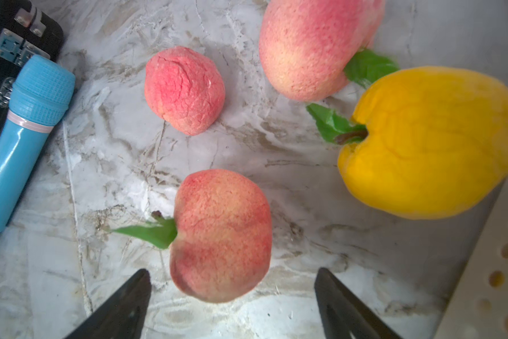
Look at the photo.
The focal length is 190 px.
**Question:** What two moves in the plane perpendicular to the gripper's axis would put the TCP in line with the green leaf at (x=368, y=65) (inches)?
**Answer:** 3.0 in right; 3.5 in up

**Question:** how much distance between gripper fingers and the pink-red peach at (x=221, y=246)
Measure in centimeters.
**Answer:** roughly 1.8 cm

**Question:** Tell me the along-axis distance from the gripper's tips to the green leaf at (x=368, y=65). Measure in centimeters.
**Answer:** roughly 6.0 cm

